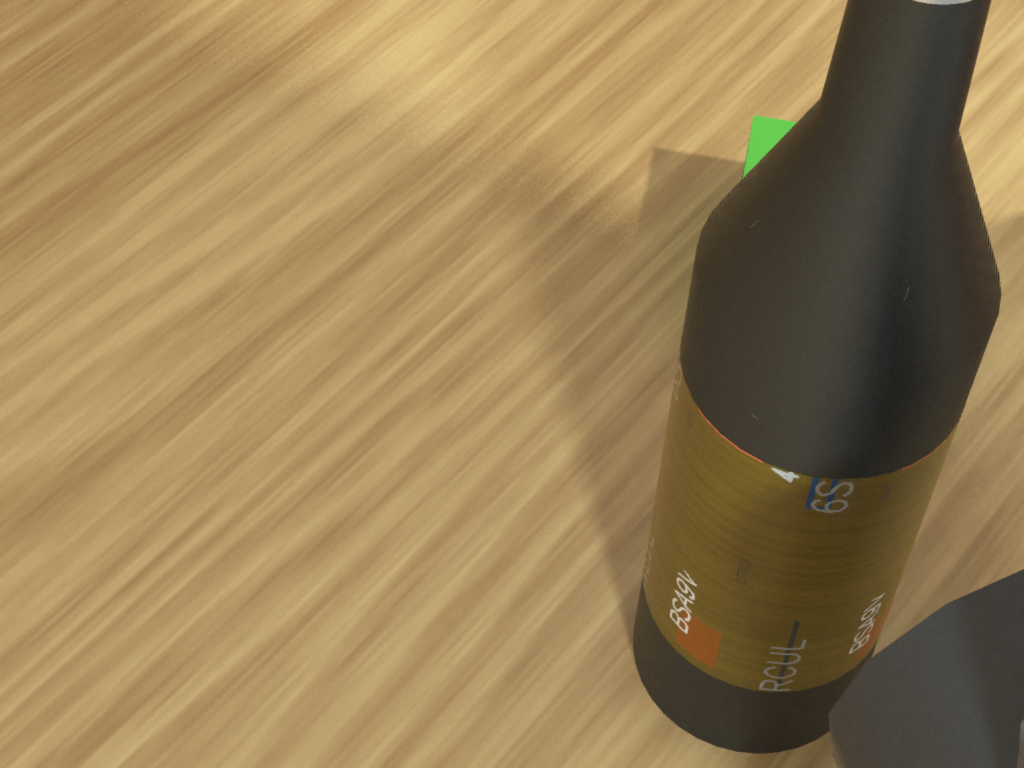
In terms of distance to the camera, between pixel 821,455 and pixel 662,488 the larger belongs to pixel 662,488.
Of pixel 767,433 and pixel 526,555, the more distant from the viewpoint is pixel 526,555.
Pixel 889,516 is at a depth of 49cm.
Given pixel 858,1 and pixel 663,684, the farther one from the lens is pixel 663,684.
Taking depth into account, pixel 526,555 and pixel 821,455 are 19cm apart.
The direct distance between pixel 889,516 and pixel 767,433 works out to 5cm.
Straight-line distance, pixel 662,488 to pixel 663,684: 8cm.
